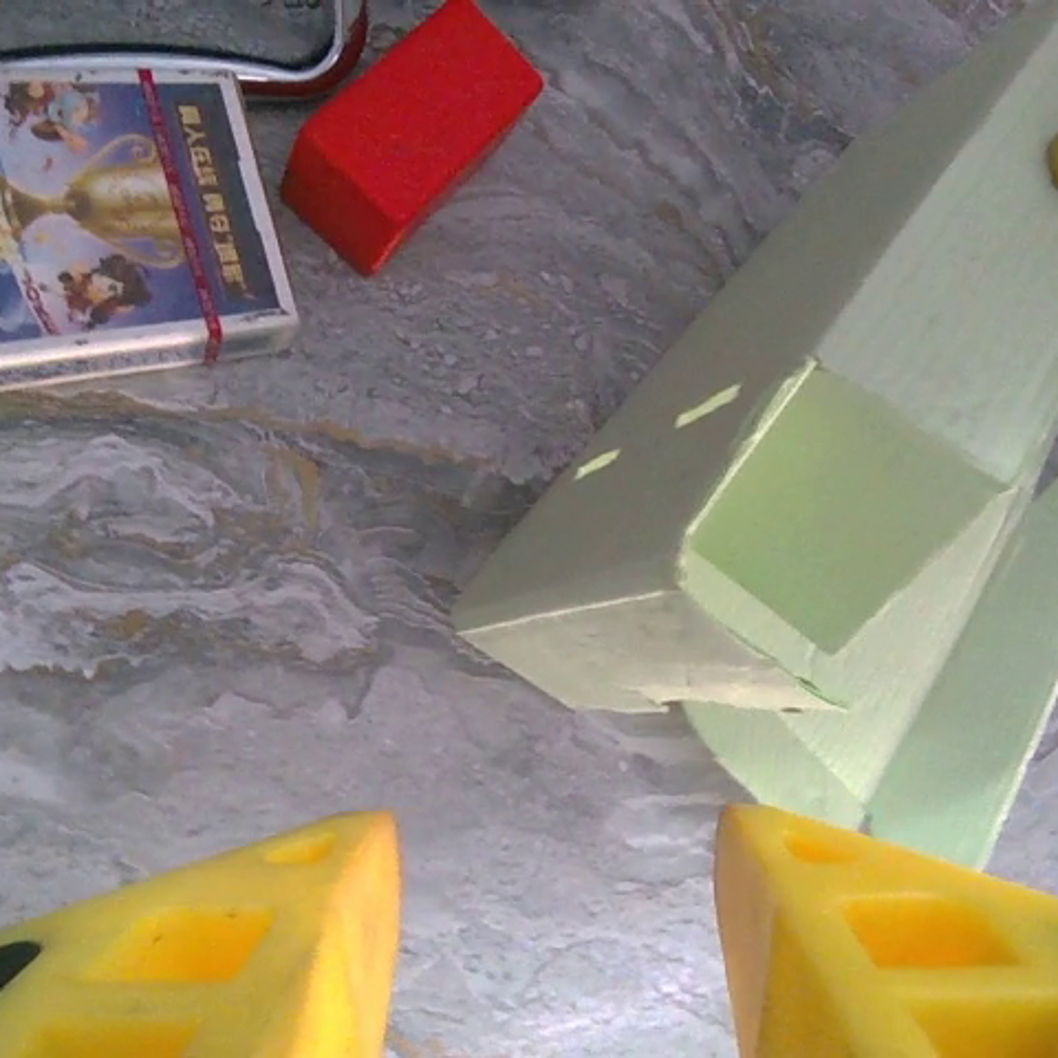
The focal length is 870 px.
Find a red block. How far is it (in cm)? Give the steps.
Position in the image: (415, 122)
Edges: (357, 79), (460, 182)
Apparent size = √((460 - 357)² + (182 - 79)²) = 146 px
Actual size ≈ 3.1 cm
Depth = focal length × actual size / apparent size = 870 × 3.1 / 146 = 18.5 cm
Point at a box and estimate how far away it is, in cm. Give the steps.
Position in the image: (62, 230)
Edges: (61, 73), (61, 380)
Apparent size = 380 - 73 = 307 px
Actual size ≈ 6.2 cm
Depth = focal length × actual size / apparent size = 870 × 6.2 / 307 = 17.6 cm
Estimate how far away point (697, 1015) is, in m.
0.225
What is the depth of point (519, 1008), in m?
0.205
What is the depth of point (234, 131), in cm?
18.8
